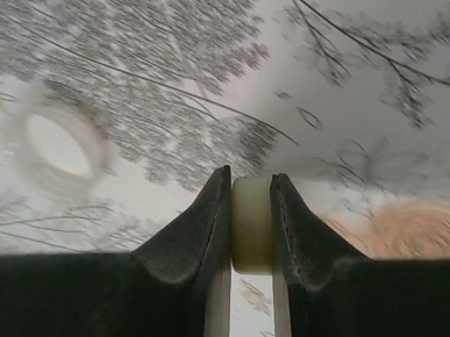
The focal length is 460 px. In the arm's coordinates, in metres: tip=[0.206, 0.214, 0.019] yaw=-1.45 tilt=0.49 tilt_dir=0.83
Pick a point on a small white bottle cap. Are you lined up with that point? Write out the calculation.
Small white bottle cap: at (252, 226)
Spot straight below the gripper: (262, 165)
Error right in the picture ≈ 0.007 m (measured parallel to the ground, though from here the point appears left of the landing spot)
Error up in the picture ≈ -0.001 m
Picture right, in the arm's axes = (cos(yaw), sin(yaw)) = (cos(-1.45), sin(-1.45)) = (0.121, -0.993)
Picture up, in the arm's axes = (-sin(yaw), cos(yaw)) = (0.993, 0.121)
Move = error right * picture right + error up * picture up = 0.007 * (0.121, -0.993) + (-0.001) * (0.993, 0.121) = (0.000, -0.007) m
Goal = tip + move = (0.206, 0.214) + (0.000, -0.007) = (0.206, 0.207) m
Distance to move = sqrt(0.000^2 + (-0.007)^2) = 0.007 m
Lined up (within 0.02 m)? 0.007 < 0.02, so yes
